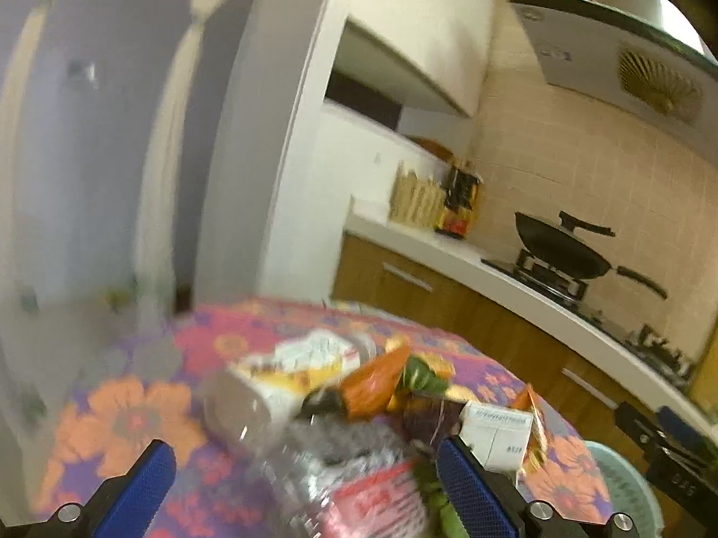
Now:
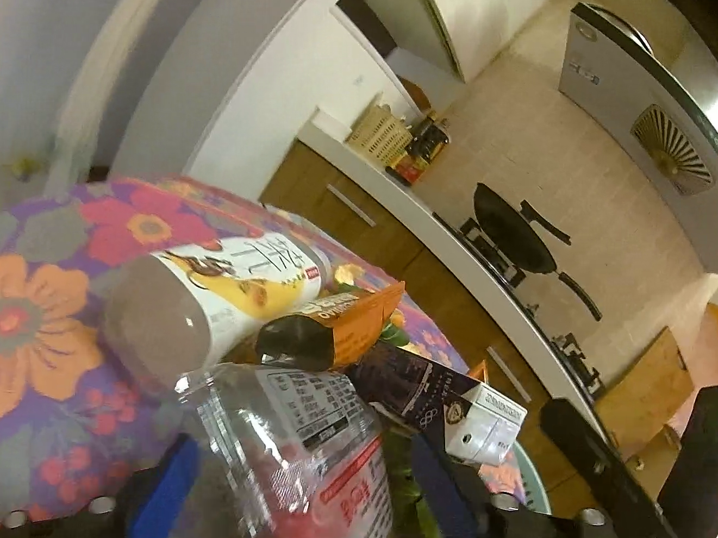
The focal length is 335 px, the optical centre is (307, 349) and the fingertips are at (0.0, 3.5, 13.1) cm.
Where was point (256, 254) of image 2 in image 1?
[301, 353]
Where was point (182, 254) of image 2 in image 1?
[247, 366]
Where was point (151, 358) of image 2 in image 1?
[241, 435]
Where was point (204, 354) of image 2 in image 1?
[268, 425]
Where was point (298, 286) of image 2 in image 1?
[336, 367]
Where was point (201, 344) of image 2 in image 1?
[265, 419]
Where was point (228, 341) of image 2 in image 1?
[283, 414]
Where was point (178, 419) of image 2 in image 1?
[261, 471]
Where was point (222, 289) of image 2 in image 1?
[274, 382]
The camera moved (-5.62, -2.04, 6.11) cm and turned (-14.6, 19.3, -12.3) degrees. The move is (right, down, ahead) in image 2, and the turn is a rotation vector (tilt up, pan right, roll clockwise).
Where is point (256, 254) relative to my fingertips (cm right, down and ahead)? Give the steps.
Same point in image 1: (301, 353)
Lens distortion: small
With the camera's turn undone = (301, 353) rotated by (14.6, -19.3, 12.3) degrees = (190, 249)
Disparity in x = 190 - 256 = -66 px
Pixels from centre = 190 - 307 = -117 px
Depth = (focal length * move right - pixels from centre * move ahead) / disparity = (335 * (-5.62) - (-117) * 6.11) / (-66) = (-1882.7 - (-714.87)) / (-66) = -1167.83 / (-66) = 17.7 cm
Right of the camera ≈ -2.8 cm
Down from the camera ≈ -5.2 cm
Offset = (right, down, depth) - fingertips = (-2.8, -5.2, 17.7) - (0.0, 3.5, 13.1) = (-2.8, -8.7, 4.6) cm
Between the fingers? no
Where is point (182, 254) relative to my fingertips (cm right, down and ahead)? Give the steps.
Same point in image 1: (247, 366)
Lens distortion: too large to triangulate
Estimated depth ≈ 14.4 cm
Right of the camera ≈ -5.9 cm
Down from the camera ≈ -4.4 cm
Offset = (right, down, depth) - fingertips = (-5.9, -4.4, 14.4) - (0.0, 3.5, 13.1) = (-5.9, -7.9, 1.3) cm
Between the fingers? no
